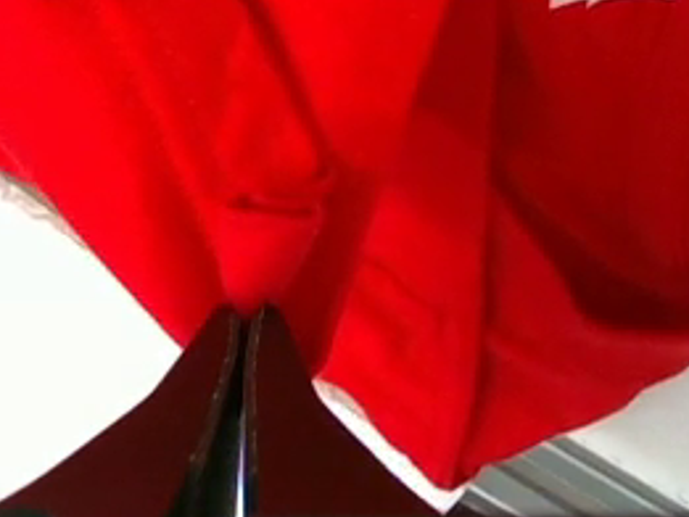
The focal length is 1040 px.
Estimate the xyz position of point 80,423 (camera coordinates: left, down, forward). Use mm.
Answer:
(96, 60, 374)

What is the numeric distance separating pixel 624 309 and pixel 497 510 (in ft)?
0.333

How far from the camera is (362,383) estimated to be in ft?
0.882

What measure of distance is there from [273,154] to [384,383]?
0.099 meters

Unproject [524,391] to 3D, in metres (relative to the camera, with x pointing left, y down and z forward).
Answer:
(-0.042, 0.031, 0.250)

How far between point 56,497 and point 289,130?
4.47 inches

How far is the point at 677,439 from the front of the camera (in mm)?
252

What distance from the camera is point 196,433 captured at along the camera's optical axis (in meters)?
0.095

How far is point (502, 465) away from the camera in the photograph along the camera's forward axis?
0.292 metres

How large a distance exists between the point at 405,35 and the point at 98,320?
17.2 centimetres

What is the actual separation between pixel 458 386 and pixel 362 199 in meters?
0.082

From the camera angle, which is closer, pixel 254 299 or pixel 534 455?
pixel 254 299

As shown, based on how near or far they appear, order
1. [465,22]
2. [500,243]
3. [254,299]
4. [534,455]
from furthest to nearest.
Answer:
1. [534,455]
2. [500,243]
3. [465,22]
4. [254,299]

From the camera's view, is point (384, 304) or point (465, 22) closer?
point (465, 22)

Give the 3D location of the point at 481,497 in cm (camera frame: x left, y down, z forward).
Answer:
(-3.9, 6.8, 30.1)

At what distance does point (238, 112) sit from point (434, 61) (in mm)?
40

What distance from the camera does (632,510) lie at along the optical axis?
0.898 feet

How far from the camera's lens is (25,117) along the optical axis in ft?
0.658

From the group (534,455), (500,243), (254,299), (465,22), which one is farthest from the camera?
(534,455)

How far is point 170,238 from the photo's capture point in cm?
18.9

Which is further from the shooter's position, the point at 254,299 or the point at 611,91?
the point at 611,91

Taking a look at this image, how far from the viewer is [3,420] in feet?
1.319

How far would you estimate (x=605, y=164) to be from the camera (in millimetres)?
203
